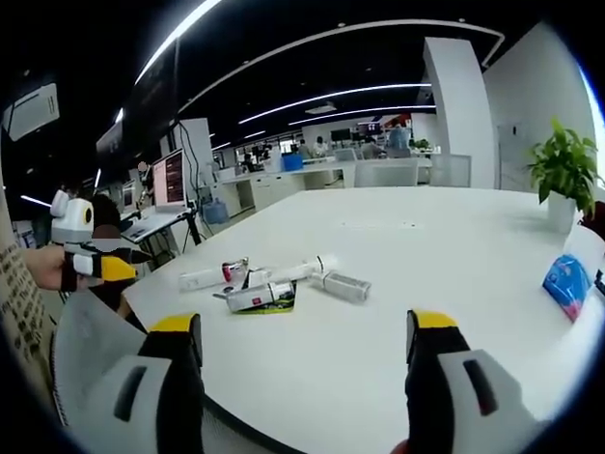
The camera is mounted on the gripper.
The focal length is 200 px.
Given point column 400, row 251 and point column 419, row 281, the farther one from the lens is point column 400, row 251.
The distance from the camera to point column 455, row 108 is 63.1 inches.
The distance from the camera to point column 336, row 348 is 9.3 inches.
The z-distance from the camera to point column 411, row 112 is 163.6 inches.
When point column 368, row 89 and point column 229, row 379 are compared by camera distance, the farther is point column 368, row 89.
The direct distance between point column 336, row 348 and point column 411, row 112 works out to 227.1 inches.
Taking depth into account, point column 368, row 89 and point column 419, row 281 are 193.1 inches apart.
